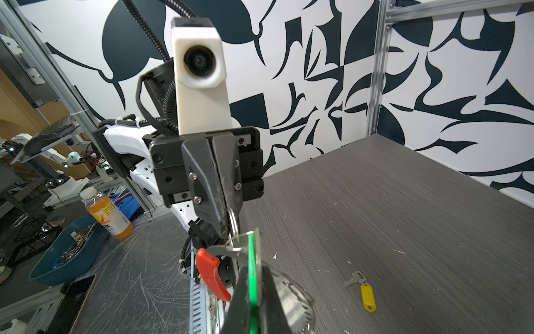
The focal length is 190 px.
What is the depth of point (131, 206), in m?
0.772
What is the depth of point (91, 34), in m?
0.490
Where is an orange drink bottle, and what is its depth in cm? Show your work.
Pixel: (108, 215)
Edges: (84, 189), (127, 235)
Size in the image = √((127 - 84)² + (235 - 189)²) = 63 px
True size ≈ 20.1 cm
Distance = focal length × true size / size in the image = 190 × 20.1 / 63 = 60.6 cm
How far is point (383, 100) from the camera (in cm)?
78.8
